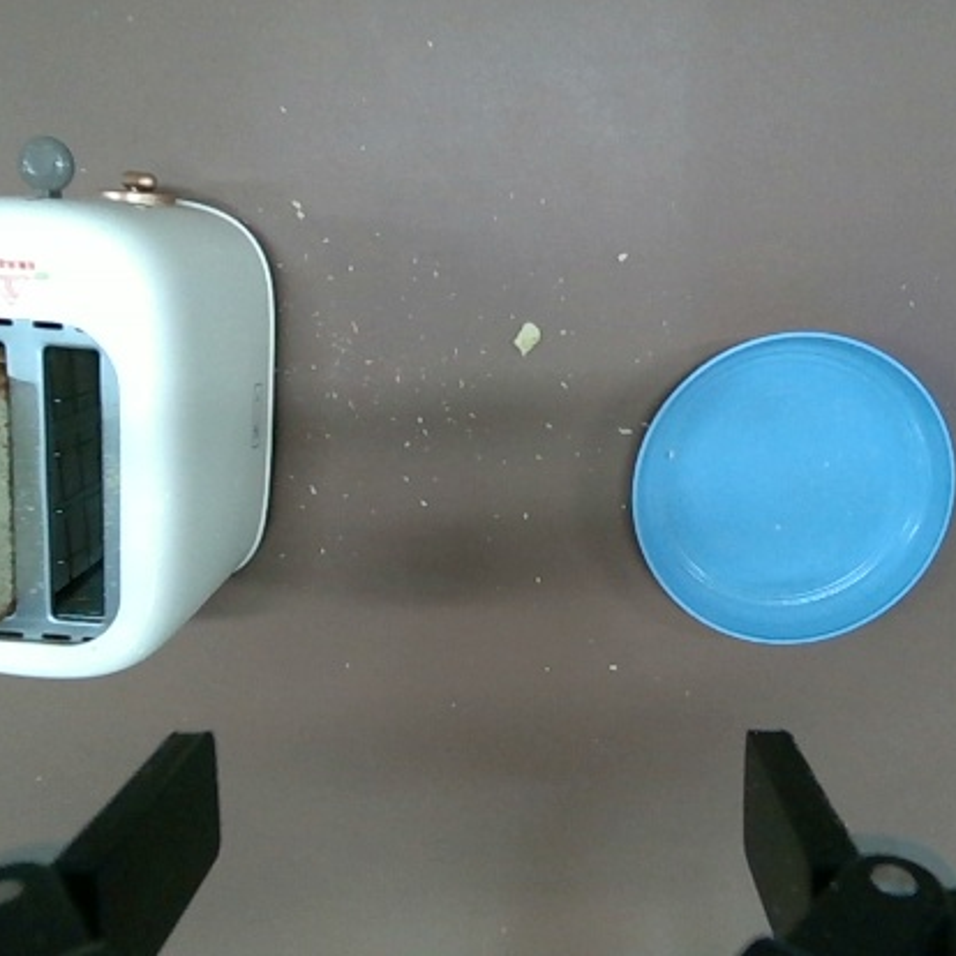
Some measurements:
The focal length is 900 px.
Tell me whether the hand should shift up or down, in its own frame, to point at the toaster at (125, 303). up
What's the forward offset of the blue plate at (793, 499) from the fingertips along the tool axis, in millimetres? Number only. 401
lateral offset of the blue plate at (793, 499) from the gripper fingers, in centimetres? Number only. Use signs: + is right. 16.9
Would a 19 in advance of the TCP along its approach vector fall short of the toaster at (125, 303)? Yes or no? No
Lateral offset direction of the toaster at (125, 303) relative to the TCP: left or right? left
